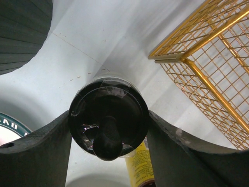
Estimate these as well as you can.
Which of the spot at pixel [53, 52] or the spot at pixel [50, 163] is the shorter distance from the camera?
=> the spot at pixel [50, 163]
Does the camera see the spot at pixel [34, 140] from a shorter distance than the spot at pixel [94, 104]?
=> yes
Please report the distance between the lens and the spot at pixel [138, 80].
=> 232 mm
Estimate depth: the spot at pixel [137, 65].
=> 228 mm
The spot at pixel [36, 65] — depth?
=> 216 mm
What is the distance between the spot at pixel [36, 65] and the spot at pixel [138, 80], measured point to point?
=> 140 mm
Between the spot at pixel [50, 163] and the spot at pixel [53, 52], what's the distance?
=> 169 mm
